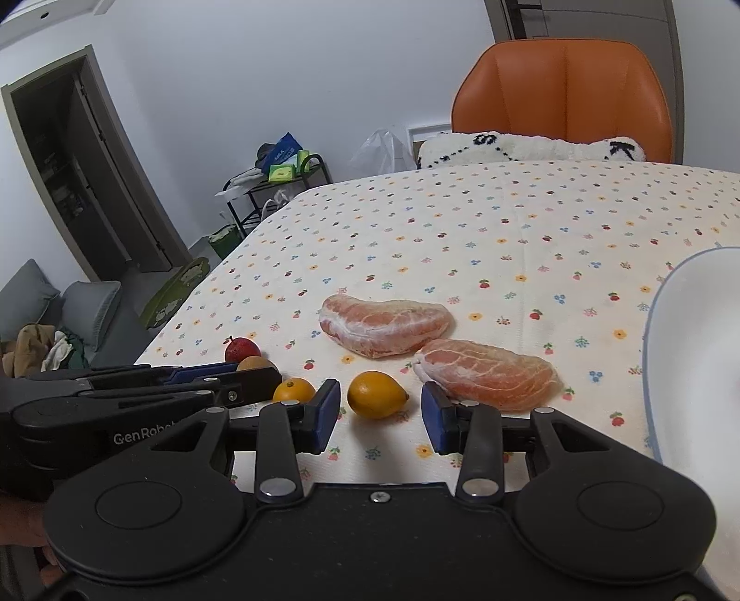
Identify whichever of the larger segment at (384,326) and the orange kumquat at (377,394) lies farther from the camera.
larger segment
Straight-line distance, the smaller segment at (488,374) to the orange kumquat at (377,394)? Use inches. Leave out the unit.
2.0
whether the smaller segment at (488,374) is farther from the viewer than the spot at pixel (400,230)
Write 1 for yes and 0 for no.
0
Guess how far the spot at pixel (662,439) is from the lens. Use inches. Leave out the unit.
3.2
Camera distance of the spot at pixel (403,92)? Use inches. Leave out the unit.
54.7
